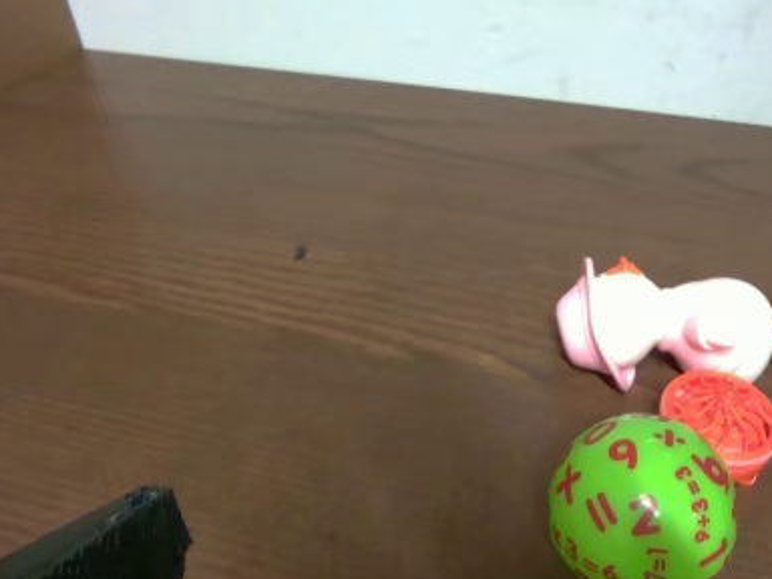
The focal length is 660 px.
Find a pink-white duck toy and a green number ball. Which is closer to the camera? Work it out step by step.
Pink-white duck toy: at (708, 320), depth: about 30.1 cm
Green number ball: at (642, 485), depth: about 20.7 cm
Compare the depths: 20.7 < 30.1
Closer to the camera: green number ball
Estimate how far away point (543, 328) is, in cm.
35.7
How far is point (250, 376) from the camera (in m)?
0.321
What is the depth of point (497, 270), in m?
0.398
